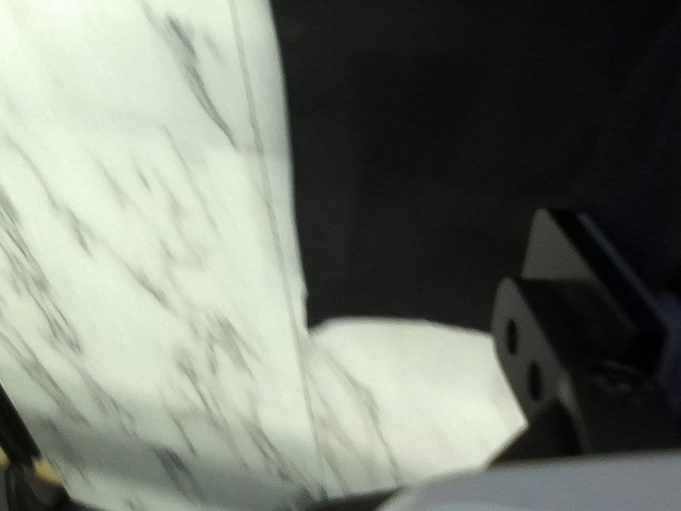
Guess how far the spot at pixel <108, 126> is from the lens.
42.8cm.
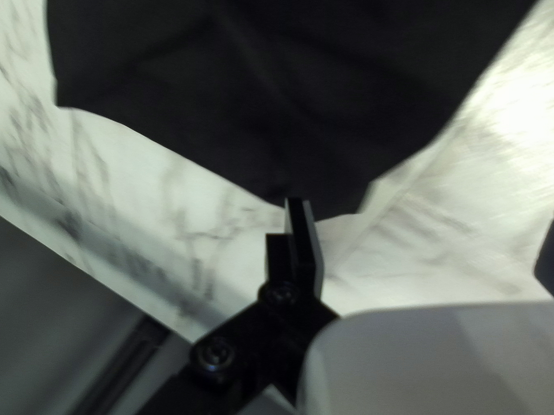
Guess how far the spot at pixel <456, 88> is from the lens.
24.3cm.
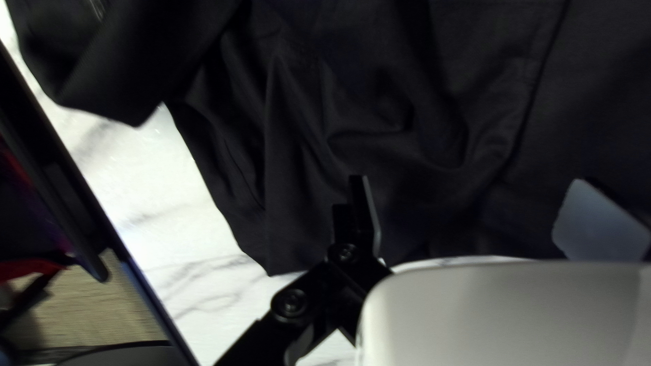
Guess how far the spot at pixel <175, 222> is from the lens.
27.1cm.
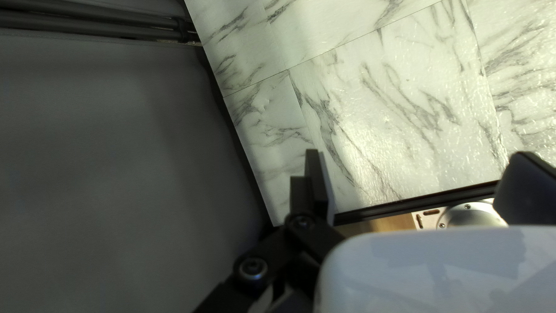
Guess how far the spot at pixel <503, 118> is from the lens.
50.1cm.
